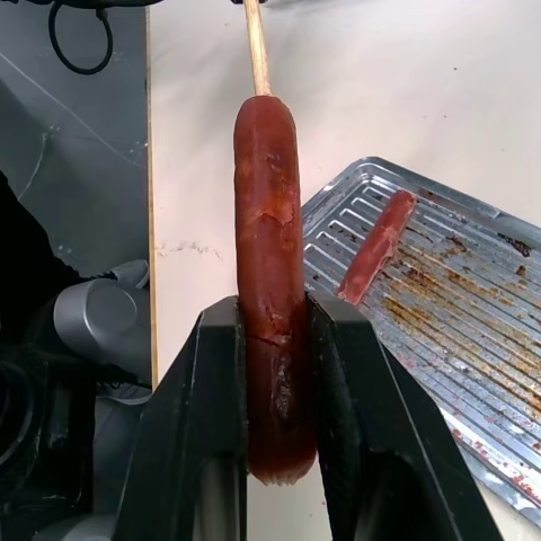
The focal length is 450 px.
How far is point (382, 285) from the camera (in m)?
0.260
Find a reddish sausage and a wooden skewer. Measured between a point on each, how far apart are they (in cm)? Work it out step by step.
Reddish sausage: pixel (267, 216), depth ≈ 9.3 cm
Wooden skewer: pixel (257, 47), depth ≈ 14.9 cm
Offset in the image plane ≈ 6.3 cm
Depth offset = 14.9 - 9.3 = 5.6 cm
Total distance = √(offset in the image plane² + depth offset²) = √(6.3² + 5.6²) = 8.4 cm
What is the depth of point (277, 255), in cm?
9.1
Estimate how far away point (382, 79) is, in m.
0.357
